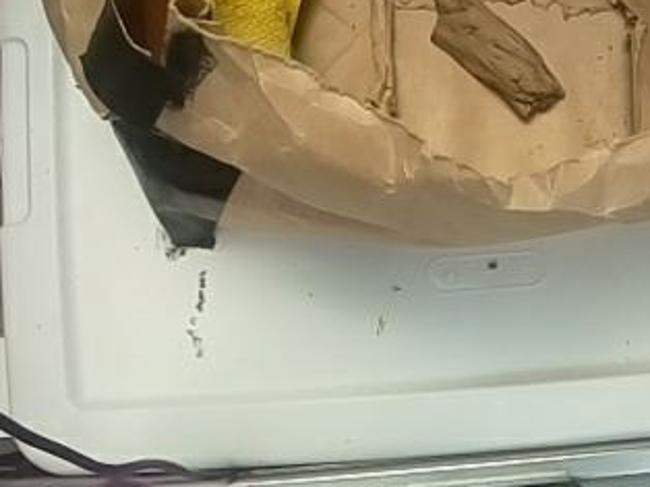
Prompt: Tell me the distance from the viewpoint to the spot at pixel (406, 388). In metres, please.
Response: Around 0.283 metres.

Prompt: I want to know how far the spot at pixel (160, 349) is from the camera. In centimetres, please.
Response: The spot at pixel (160, 349) sits about 29.7 centimetres away.

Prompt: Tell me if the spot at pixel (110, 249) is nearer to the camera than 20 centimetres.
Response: No

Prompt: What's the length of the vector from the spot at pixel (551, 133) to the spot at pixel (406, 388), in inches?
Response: That's roughly 4.9 inches.

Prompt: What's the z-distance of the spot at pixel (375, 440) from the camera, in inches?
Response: Close to 11.1 inches.

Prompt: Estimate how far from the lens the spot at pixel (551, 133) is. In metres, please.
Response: I'd estimate 0.287 metres.

